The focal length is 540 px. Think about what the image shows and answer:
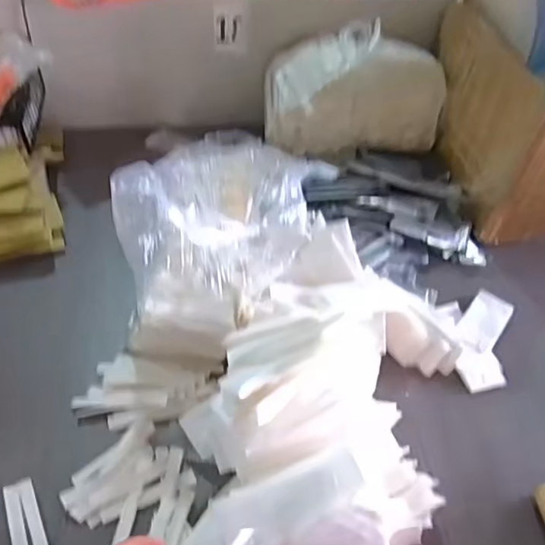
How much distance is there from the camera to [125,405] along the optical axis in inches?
21.16

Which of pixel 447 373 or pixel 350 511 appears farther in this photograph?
pixel 447 373

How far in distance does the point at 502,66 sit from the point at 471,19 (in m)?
0.114

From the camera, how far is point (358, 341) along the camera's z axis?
0.535 m

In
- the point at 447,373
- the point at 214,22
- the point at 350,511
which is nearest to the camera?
the point at 350,511

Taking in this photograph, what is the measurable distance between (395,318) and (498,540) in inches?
9.25

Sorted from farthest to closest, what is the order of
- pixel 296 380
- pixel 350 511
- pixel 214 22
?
pixel 214 22 > pixel 296 380 > pixel 350 511

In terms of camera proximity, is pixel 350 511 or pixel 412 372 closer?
pixel 350 511

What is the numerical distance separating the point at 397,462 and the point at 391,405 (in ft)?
0.185

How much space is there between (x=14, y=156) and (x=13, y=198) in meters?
0.101

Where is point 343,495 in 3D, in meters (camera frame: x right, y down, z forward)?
(0.053, 0.167, 0.397)

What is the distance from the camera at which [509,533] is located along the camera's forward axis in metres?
0.488

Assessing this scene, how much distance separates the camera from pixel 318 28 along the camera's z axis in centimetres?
83.3

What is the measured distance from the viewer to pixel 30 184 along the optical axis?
2.217ft

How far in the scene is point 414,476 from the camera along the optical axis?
48.3 cm

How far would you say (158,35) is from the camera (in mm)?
795

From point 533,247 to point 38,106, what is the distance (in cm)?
71.9

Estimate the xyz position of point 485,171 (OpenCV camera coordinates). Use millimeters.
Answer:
(275, -129, 734)

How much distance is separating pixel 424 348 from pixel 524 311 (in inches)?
6.89

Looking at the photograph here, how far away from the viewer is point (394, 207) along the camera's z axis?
2.426 feet

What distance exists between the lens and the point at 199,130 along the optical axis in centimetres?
90.1

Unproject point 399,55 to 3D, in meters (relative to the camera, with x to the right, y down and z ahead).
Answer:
(0.171, -0.291, 0.770)

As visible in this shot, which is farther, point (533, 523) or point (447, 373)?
point (447, 373)
